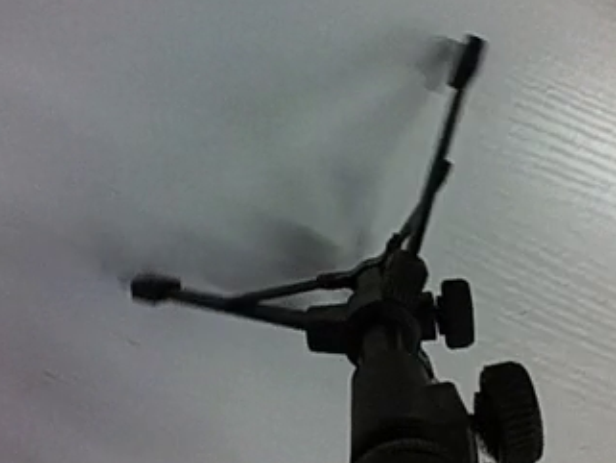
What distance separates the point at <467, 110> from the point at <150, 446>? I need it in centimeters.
21.1cm
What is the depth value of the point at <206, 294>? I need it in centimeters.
28.2cm
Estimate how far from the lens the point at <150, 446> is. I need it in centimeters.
29.5cm
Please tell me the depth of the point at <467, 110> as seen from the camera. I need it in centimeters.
26.3cm
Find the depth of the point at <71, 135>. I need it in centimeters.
27.8cm
